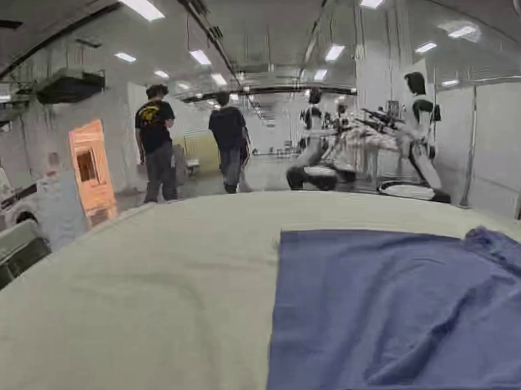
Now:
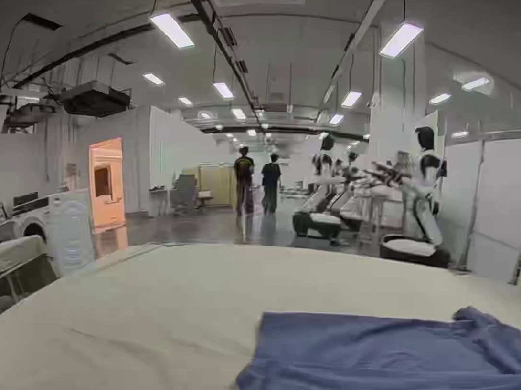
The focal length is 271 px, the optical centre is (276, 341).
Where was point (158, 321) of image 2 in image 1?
[172, 254]
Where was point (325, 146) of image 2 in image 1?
[312, 100]
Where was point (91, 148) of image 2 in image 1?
[71, 134]
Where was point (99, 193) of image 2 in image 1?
[84, 178]
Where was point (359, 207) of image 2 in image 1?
[353, 158]
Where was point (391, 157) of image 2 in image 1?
[382, 104]
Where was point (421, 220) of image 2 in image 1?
[418, 165]
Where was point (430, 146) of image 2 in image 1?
[421, 91]
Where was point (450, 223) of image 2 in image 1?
[447, 168]
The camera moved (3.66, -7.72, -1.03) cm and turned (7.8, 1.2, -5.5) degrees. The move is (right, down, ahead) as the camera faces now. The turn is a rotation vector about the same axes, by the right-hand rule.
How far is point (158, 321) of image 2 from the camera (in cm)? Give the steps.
Same point in image 1: (172, 254)
Lens distortion: too large to triangulate
Depth ≈ 49.2 cm
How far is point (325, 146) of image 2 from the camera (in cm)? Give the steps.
Same point in image 1: (312, 100)
Lens distortion: too large to triangulate
Depth ≈ 313.5 cm
